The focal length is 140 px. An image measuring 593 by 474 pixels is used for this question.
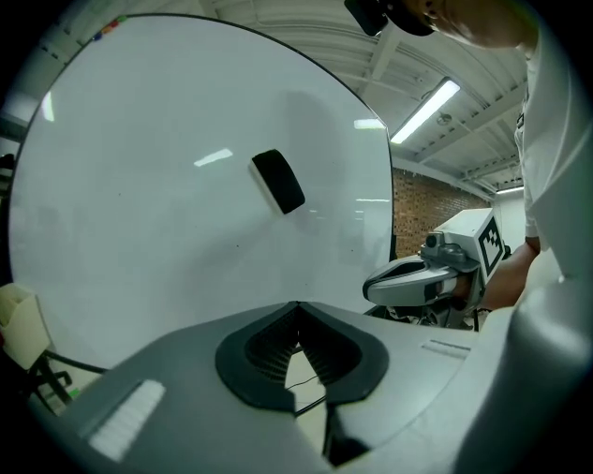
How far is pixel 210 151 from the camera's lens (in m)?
0.19

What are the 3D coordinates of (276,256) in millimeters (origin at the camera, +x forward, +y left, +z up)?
(271, 38, -37)

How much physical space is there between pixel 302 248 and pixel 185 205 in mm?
229

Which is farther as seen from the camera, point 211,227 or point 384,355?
point 211,227

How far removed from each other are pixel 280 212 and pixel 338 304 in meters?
0.32

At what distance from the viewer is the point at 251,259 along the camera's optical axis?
24.3 centimetres

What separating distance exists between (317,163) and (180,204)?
296mm

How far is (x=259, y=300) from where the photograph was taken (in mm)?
253

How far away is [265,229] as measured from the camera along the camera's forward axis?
256 mm

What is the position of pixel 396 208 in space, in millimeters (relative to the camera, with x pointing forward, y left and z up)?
(2280, -1867, 532)

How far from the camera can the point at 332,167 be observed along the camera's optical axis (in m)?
0.35

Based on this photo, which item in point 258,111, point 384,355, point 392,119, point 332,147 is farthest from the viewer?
point 392,119

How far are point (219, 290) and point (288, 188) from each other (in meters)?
0.21

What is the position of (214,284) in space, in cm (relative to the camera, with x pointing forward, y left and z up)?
(20.8, 13.6, -7.8)

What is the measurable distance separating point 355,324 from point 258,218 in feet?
0.73

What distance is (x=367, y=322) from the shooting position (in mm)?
64

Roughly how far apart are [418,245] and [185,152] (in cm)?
330.4

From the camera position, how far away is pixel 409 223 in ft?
7.44

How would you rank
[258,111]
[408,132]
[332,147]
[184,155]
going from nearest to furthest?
[184,155] → [258,111] → [332,147] → [408,132]

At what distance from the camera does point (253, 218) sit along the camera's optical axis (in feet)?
0.79

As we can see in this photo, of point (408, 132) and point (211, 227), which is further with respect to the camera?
point (408, 132)

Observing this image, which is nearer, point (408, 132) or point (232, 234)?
point (232, 234)

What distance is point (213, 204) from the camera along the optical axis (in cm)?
20.4
